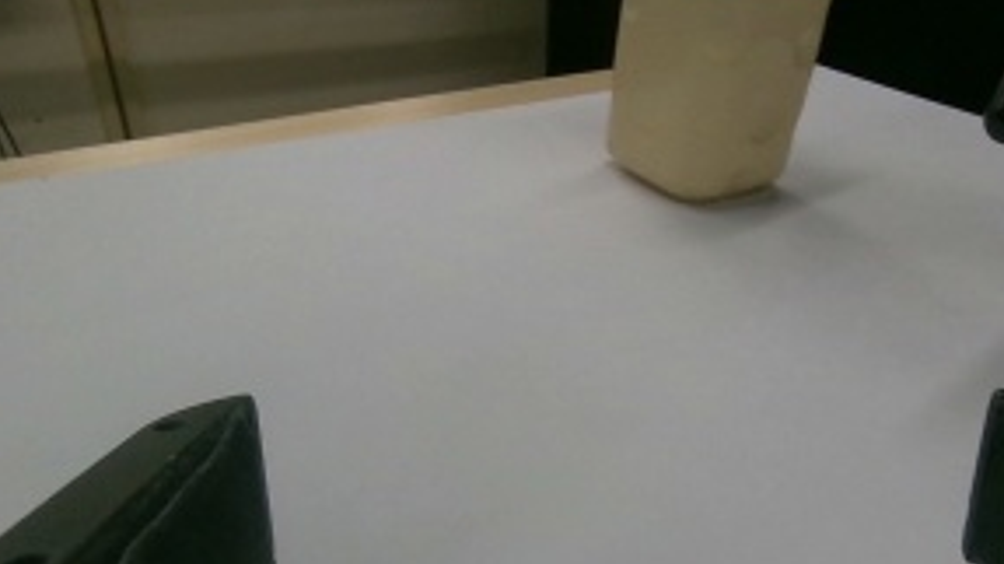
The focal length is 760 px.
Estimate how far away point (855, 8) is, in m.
0.913
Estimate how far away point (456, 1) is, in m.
1.644
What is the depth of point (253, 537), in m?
0.087
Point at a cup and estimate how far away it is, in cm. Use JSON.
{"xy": [718, 68], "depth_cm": 35.1}
